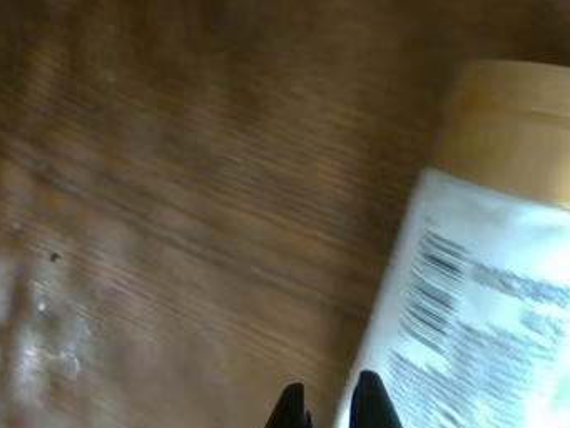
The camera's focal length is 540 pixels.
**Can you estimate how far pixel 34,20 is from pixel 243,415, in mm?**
152 millimeters

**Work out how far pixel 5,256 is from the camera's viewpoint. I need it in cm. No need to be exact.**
20 centimeters

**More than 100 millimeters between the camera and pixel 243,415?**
Yes

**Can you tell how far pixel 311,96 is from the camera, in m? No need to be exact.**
0.16 meters

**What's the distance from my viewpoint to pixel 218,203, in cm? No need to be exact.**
18 centimeters

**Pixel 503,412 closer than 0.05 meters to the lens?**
No

